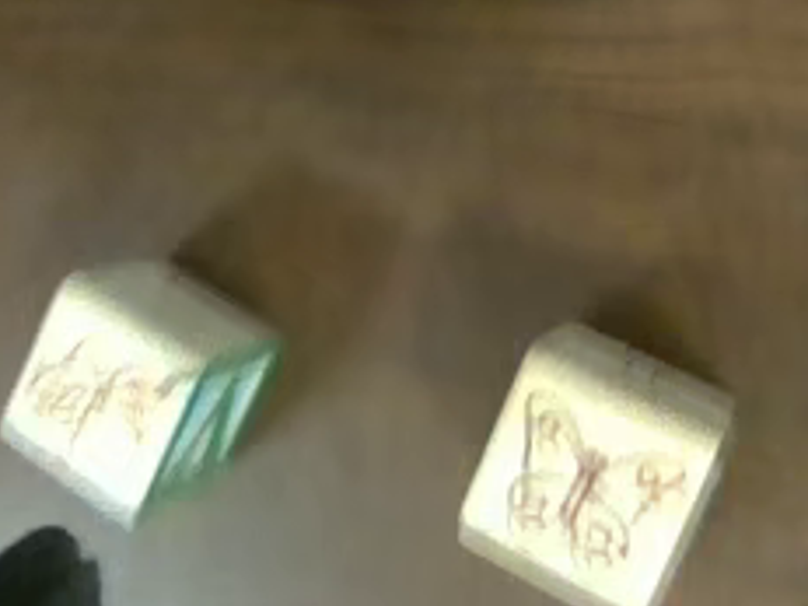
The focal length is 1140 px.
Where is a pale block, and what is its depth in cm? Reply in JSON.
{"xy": [603, 464], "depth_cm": 16.5}
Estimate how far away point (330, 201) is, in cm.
21.5
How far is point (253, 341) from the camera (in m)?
0.21
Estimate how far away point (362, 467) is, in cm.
21.2
